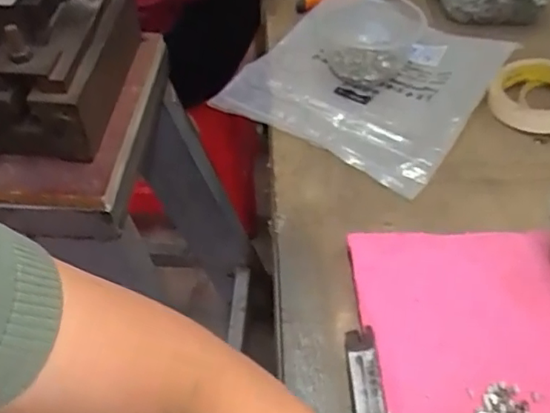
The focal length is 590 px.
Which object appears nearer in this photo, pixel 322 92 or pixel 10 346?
pixel 10 346

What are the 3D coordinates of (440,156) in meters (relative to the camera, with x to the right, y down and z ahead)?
(0.154, -0.046, 0.548)

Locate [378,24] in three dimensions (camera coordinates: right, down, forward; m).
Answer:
(0.124, -0.218, 0.704)

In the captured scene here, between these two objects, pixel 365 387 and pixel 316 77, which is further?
pixel 316 77

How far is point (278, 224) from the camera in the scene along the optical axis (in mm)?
505

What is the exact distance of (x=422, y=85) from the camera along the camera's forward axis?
62.2 cm

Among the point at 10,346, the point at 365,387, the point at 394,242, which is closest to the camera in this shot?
the point at 10,346

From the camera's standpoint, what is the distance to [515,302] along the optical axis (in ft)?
1.43

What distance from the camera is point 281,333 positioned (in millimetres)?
440

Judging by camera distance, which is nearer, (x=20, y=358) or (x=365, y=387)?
(x=20, y=358)

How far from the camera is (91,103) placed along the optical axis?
0.76m

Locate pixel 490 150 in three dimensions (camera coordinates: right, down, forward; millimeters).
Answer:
(207, -54, 566)

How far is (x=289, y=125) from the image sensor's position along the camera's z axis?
596 mm

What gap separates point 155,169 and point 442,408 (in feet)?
2.19

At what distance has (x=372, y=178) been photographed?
0.54m

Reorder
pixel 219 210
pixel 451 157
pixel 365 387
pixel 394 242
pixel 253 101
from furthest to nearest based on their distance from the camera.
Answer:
pixel 219 210
pixel 253 101
pixel 451 157
pixel 394 242
pixel 365 387

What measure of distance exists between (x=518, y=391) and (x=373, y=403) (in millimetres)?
99

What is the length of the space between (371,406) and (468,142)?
29.8 cm

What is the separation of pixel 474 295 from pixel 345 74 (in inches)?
11.46

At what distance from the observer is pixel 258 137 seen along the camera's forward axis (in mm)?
1510

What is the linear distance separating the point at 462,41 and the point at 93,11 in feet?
1.36

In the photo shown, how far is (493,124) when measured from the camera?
0.59 metres

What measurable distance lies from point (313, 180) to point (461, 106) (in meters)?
0.17
